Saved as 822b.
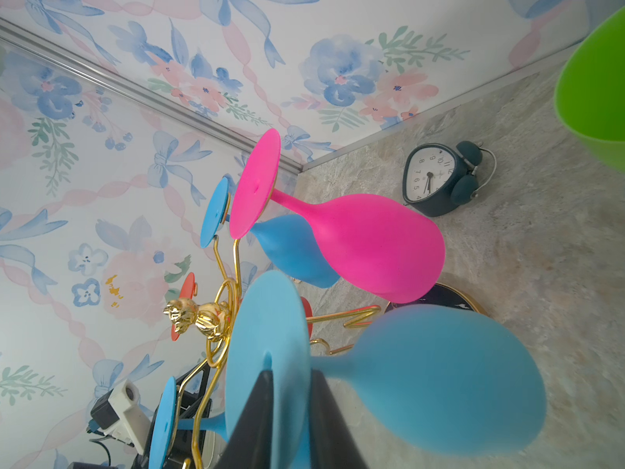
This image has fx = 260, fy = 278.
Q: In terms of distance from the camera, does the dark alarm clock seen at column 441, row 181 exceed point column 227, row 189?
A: Yes.
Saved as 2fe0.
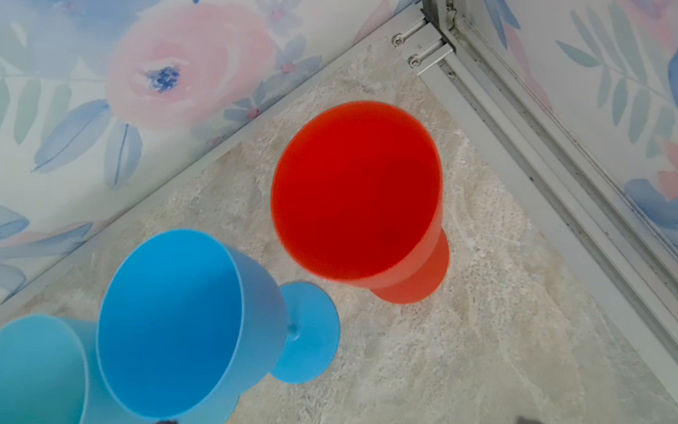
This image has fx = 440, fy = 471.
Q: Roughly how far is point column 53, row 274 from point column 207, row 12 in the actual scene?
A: 30.5cm.
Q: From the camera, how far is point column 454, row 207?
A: 35.7cm.
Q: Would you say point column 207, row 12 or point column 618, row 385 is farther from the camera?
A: Point column 207, row 12.
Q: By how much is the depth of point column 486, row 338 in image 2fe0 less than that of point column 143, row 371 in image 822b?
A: 31.2cm.
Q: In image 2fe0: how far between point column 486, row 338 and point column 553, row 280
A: 6.3cm.
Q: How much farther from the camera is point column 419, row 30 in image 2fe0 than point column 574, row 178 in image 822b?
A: 13.7cm.
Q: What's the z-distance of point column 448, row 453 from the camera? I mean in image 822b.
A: 15.1cm.
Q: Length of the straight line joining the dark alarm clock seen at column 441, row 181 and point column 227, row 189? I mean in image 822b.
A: 27.7cm.
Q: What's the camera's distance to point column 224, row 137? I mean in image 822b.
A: 74.5cm.
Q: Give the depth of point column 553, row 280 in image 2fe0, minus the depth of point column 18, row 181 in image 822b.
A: -18.5cm.
